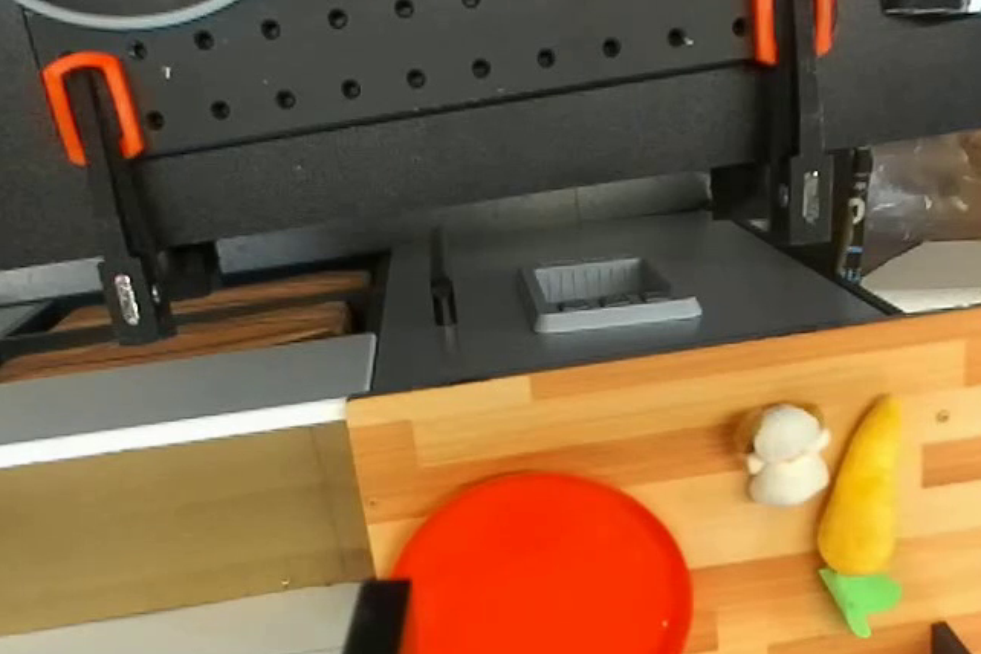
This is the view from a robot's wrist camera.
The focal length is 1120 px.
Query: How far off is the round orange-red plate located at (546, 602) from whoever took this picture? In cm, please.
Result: About 69.1 centimeters.
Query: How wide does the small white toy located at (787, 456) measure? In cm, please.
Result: About 4.3 centimeters.
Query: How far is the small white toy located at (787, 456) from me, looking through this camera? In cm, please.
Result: About 62.8 centimeters.
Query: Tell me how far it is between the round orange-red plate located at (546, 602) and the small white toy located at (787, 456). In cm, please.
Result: About 17.3 centimeters.
